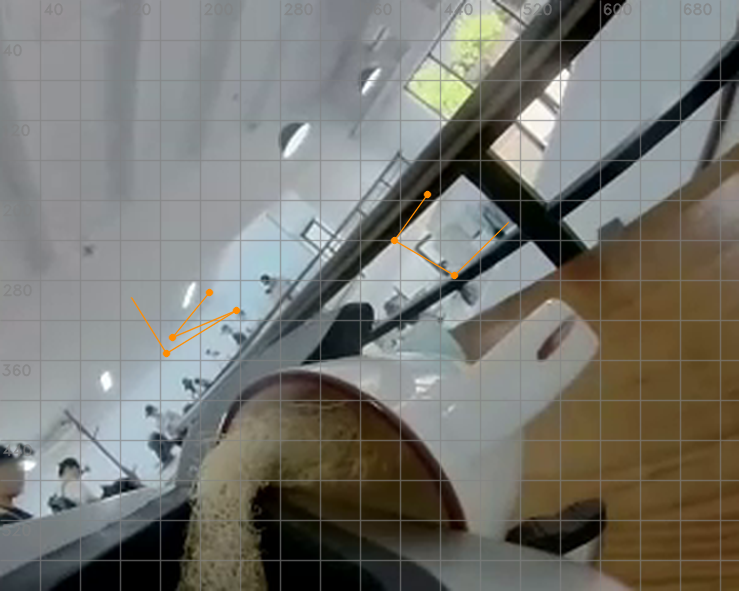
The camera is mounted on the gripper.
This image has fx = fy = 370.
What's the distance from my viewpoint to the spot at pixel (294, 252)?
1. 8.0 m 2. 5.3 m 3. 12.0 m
2. 5.3 m
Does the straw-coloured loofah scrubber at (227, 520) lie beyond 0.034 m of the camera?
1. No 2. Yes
2. Yes
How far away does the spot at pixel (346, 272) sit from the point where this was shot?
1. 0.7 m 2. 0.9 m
2. 0.9 m
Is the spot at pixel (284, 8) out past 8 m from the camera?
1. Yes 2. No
2. No
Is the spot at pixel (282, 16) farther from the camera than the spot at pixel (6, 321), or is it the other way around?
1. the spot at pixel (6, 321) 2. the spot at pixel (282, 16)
2. the spot at pixel (282, 16)
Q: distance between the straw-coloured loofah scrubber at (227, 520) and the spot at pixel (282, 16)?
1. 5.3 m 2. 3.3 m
1. 5.3 m
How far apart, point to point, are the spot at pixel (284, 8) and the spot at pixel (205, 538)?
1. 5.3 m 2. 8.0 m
1. 5.3 m
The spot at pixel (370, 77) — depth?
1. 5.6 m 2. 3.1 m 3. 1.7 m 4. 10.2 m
1. 5.6 m
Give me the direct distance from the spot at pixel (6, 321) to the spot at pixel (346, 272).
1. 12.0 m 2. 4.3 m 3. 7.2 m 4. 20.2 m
2. 4.3 m
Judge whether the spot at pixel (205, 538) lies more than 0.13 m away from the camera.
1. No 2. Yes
1. No
